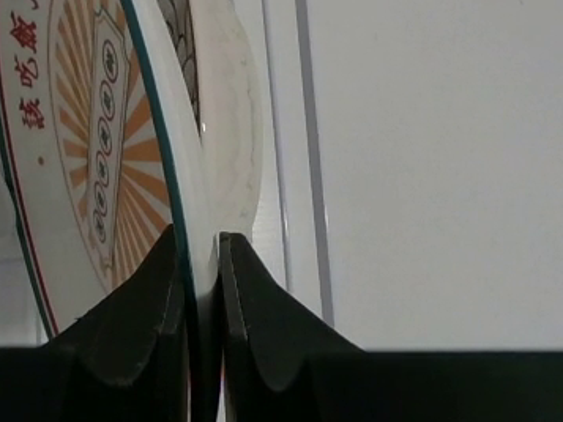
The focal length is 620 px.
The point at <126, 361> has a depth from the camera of 7.4 cm.
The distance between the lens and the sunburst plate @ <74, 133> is 21.4 cm.
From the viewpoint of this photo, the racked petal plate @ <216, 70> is 15.2 cm away.
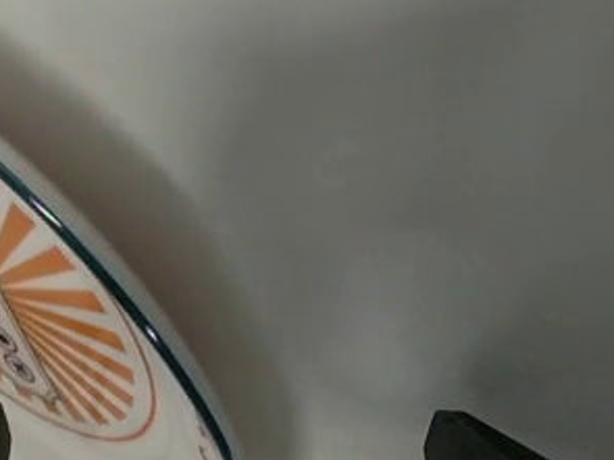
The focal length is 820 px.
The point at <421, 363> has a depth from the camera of 14.6 cm.
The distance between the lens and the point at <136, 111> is 14.4 cm.
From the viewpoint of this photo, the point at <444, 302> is 13.4 cm away.
